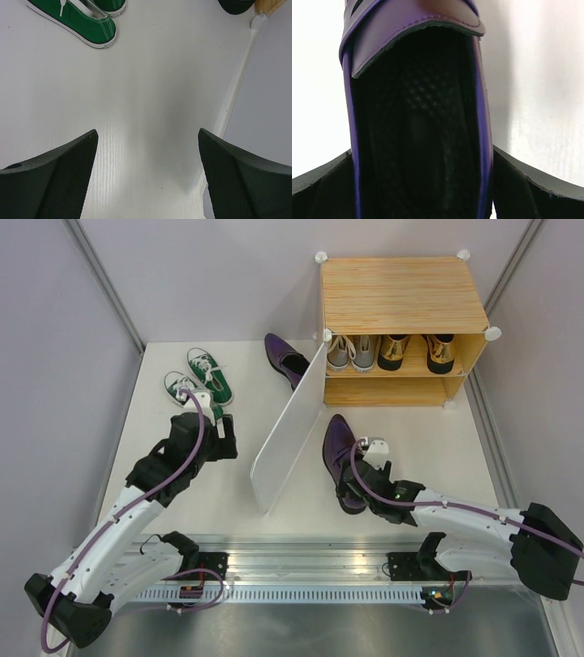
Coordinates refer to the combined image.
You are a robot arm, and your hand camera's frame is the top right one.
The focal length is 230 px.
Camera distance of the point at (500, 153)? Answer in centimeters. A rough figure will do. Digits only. 12
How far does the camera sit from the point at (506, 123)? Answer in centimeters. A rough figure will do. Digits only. 18
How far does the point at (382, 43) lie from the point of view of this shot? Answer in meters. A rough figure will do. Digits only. 0.11
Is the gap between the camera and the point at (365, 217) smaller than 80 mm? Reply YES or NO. NO
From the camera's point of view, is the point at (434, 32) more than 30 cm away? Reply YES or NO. NO
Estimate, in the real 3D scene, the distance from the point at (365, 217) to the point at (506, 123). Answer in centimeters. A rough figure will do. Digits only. 12
